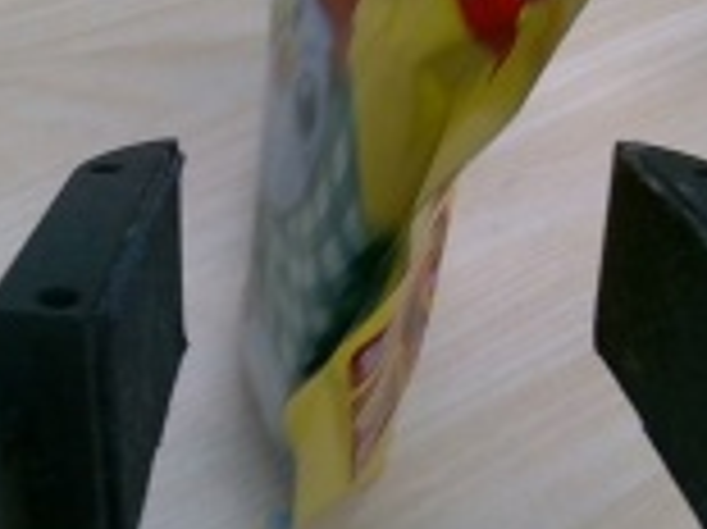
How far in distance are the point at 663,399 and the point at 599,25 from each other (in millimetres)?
199

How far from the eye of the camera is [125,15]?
0.25m

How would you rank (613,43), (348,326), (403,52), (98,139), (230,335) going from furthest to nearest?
(613,43)
(98,139)
(230,335)
(348,326)
(403,52)

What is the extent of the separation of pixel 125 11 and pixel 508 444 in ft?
0.47

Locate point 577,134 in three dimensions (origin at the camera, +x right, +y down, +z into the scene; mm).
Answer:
(56, -33, 249)

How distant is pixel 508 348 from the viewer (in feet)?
0.68

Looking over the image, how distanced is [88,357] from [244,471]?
0.364ft

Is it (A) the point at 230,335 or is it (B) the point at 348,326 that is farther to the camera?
(A) the point at 230,335

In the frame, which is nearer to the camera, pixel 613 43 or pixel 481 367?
pixel 481 367

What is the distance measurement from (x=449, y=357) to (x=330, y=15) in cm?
11.8

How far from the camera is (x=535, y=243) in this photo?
0.23 meters

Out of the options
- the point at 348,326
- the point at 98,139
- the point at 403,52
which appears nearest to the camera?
the point at 403,52

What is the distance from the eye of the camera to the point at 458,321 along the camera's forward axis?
8.26 inches

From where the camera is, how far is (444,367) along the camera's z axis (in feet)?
0.67

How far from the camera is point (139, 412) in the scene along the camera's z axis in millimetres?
86

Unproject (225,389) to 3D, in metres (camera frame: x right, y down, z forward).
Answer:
(-0.025, 0.024, 0.192)

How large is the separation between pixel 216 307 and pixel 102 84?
0.07 meters

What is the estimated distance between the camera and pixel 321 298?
0.415 feet

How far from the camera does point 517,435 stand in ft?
0.64

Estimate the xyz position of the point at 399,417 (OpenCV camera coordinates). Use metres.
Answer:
(0.009, 0.029, 0.195)

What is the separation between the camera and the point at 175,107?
233mm

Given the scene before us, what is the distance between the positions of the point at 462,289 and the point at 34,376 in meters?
0.15

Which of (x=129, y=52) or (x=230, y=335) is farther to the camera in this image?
(x=129, y=52)
